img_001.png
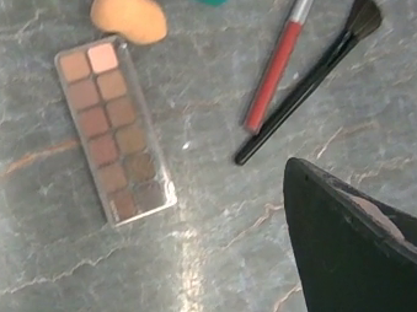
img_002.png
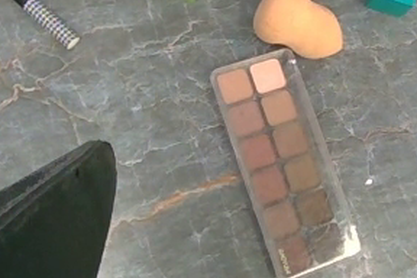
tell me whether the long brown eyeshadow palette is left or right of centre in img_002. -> Right
